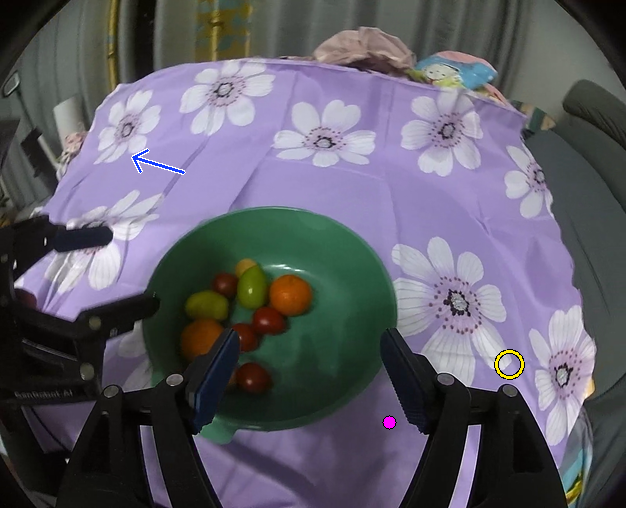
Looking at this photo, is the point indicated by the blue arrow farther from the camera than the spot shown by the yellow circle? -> Yes.
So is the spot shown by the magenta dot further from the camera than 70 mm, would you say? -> Yes.
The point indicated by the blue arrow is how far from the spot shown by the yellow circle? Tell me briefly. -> Roughly 807 mm in a straight line.
